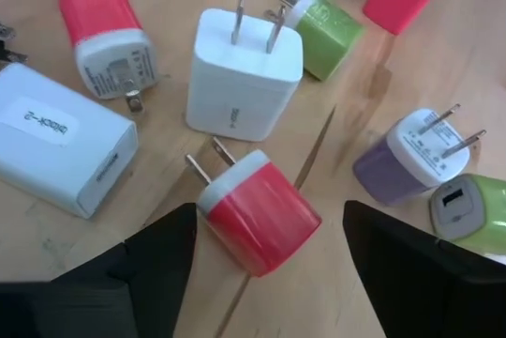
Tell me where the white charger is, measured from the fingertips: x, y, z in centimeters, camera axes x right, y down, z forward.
(-1.3, -5.0, -0.1)
